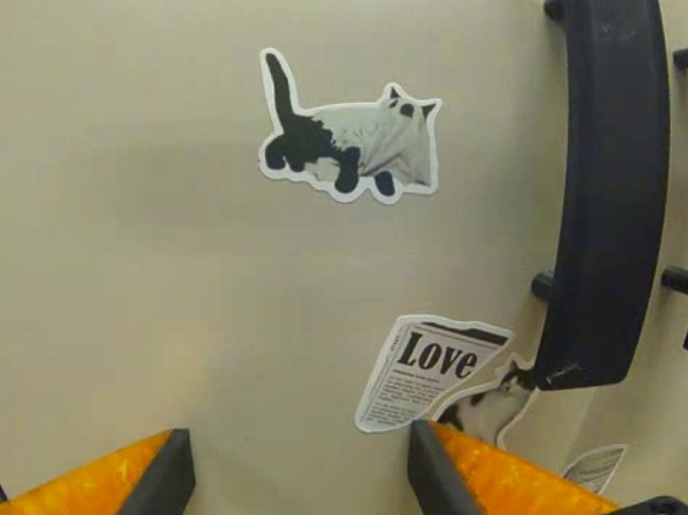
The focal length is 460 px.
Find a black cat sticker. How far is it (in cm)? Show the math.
Position in the image: (355, 146)
Edge pixels: (269, 115), (437, 161)
Size in the image = √((437 - 269)² + (161 - 115)²) = 174 px
Actual size ≈ 5.2 cm
Depth = focal length · actual size / size in the image = 460 · 5.2 / 174 = 13.7 cm
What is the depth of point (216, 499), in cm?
15.2
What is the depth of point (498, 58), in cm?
12.9
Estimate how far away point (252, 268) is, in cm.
13.8
